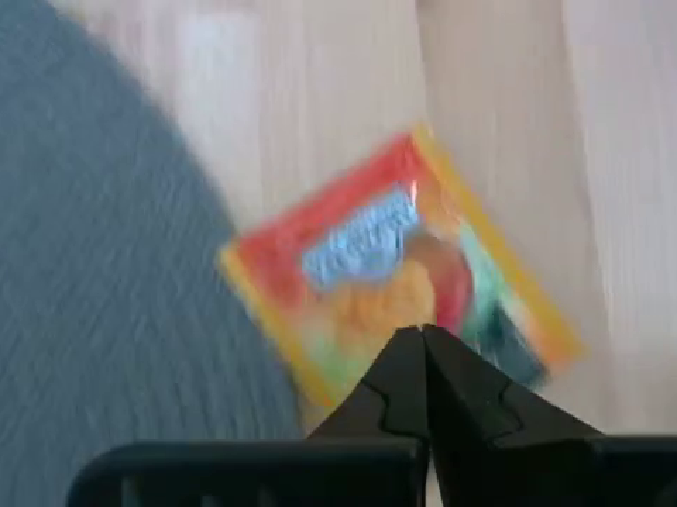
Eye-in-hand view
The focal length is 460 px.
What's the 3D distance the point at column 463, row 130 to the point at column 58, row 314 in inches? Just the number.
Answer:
4.4
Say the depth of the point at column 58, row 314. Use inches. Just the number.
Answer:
4.4
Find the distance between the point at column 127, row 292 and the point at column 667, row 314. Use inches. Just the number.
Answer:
5.7
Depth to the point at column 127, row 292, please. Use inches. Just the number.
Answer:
4.5
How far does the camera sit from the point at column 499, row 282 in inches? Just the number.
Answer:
4.7
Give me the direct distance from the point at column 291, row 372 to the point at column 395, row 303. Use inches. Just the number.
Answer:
1.2
